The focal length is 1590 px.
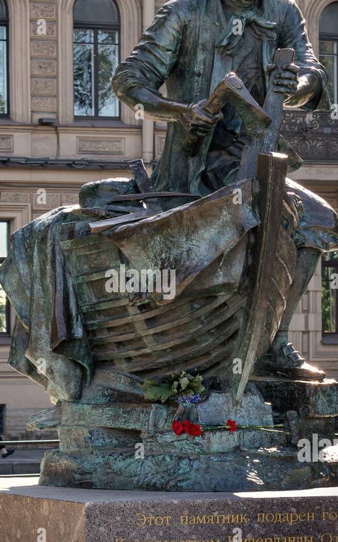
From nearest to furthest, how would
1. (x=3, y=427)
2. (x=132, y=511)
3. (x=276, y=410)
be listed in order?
(x=132, y=511)
(x=276, y=410)
(x=3, y=427)

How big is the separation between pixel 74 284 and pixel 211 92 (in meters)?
1.26

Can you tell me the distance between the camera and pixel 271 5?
8590 millimetres

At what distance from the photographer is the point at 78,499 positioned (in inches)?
267

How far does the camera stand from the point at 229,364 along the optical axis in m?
7.72

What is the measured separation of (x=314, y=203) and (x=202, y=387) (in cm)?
137

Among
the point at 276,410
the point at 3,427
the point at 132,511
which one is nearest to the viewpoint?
the point at 132,511

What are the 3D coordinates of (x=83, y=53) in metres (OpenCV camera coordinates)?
(-1.40, -3.59, 26.33)

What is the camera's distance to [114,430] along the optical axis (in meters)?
7.83

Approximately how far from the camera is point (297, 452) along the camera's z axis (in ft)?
25.2

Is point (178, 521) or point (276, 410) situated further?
point (276, 410)

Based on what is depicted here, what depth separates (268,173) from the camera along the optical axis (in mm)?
7312

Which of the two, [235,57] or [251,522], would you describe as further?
[235,57]

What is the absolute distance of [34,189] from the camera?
2584cm

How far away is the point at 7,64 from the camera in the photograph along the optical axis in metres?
25.9

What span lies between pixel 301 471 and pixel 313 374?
885 mm

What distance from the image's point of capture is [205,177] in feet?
27.4

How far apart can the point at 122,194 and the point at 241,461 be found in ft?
5.55

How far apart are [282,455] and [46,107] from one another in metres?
19.1

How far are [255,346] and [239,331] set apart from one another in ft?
0.35

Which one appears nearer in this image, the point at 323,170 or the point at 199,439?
the point at 199,439

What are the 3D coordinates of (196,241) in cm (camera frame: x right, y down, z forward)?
(13, -14, 743)

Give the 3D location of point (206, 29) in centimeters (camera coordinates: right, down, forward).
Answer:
(20, -128, 850)
